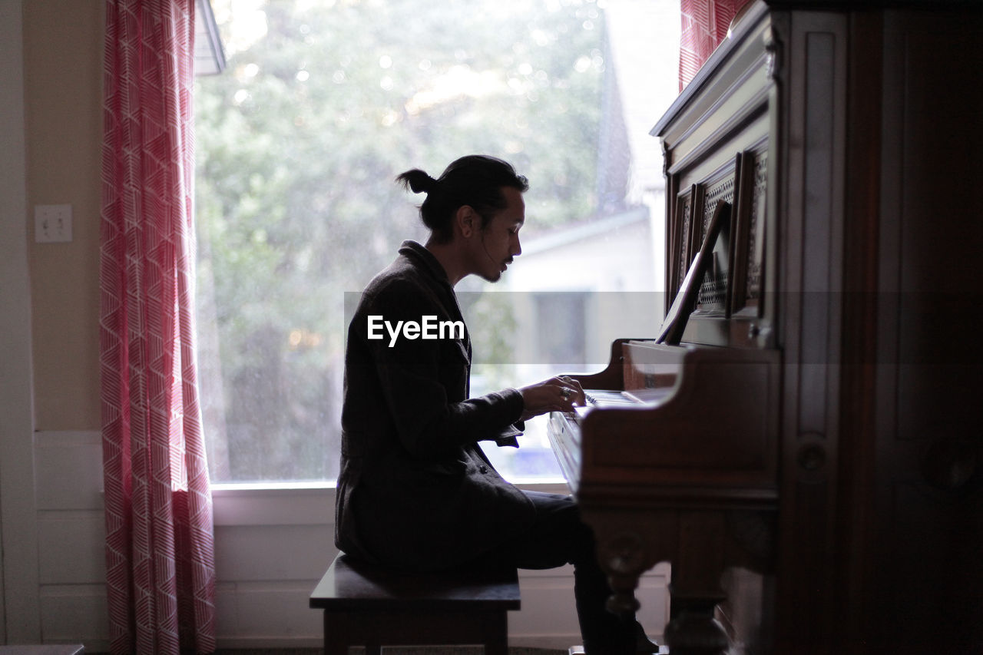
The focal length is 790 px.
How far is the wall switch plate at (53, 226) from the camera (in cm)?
244.7
